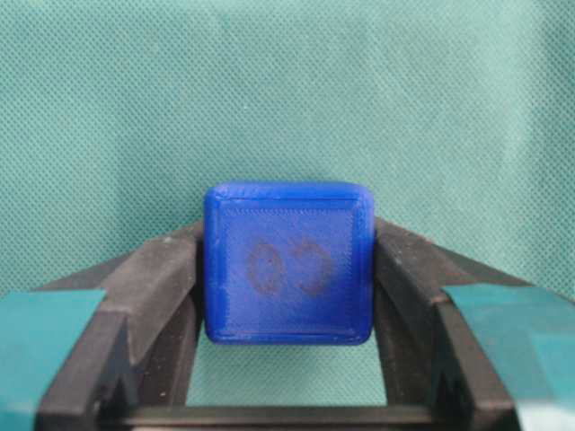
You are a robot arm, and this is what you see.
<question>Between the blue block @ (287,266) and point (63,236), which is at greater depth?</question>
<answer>point (63,236)</answer>
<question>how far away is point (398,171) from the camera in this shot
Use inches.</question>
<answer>approximately 6.8 in</answer>
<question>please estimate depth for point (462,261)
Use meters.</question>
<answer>approximately 0.124 m</answer>
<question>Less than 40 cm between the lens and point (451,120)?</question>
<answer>yes</answer>
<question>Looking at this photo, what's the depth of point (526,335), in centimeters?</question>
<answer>approximately 8.9 cm</answer>
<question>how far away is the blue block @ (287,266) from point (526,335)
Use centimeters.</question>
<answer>approximately 5.3 cm</answer>
